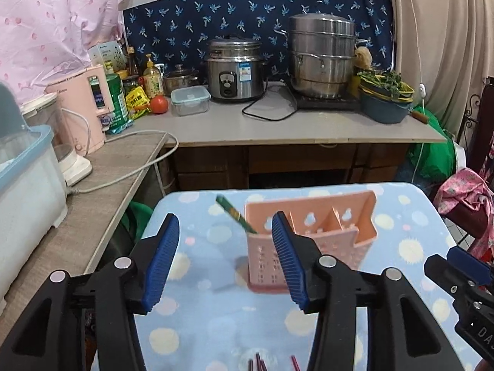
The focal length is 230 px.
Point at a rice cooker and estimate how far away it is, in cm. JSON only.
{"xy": [235, 61], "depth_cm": 85.7}
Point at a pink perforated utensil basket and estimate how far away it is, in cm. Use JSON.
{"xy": [338, 222], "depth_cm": 28.2}
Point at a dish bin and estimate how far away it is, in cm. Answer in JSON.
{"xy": [33, 179], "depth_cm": 29.2}
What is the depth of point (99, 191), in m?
0.470
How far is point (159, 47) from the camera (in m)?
1.136
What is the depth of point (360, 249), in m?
0.265
